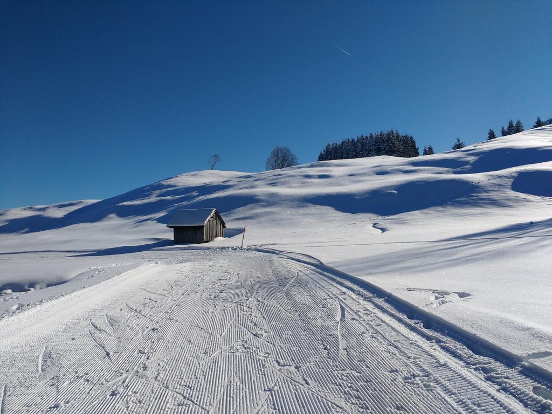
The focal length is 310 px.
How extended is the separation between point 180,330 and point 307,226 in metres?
27.2

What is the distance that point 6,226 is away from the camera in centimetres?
7594

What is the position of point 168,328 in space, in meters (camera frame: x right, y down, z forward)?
(-1.84, 2.08, 5.36)

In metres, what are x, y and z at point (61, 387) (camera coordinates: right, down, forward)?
(-2.42, 2.04, 3.53)

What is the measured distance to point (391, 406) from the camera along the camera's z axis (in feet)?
9.86

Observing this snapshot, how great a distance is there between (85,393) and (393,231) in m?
24.0

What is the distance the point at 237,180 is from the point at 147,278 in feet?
189

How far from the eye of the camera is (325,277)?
911cm

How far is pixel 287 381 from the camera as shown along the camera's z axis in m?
3.47

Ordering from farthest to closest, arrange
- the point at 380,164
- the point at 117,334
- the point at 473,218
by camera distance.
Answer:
1. the point at 380,164
2. the point at 473,218
3. the point at 117,334

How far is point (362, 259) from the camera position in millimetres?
11953

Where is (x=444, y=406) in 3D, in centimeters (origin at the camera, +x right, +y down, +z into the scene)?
(158, 187, 293)

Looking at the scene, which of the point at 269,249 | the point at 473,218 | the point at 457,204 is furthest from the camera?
the point at 457,204

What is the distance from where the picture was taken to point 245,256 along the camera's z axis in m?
16.7

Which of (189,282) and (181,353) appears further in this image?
(189,282)

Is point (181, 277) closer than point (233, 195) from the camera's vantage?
Yes

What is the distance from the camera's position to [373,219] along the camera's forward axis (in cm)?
3238

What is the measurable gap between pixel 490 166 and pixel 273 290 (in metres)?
53.5

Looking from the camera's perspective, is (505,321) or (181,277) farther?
(181,277)

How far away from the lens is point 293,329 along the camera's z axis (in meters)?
5.07

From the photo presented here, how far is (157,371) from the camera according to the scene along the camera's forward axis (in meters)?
3.81

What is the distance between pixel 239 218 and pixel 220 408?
3562cm

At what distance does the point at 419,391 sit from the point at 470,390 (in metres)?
0.48
